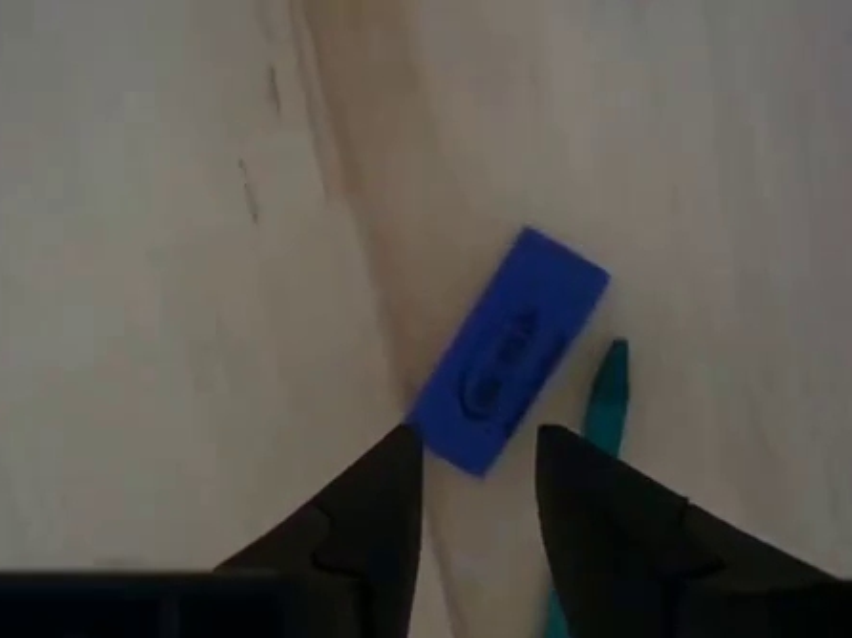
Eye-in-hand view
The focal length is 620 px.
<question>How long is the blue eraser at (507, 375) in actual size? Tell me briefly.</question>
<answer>Best guess, 5.1 centimeters.</answer>
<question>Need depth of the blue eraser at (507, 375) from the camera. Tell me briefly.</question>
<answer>About 12.7 centimeters from the camera.</answer>
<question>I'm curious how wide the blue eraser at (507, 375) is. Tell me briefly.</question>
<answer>roughly 2.1 centimeters</answer>
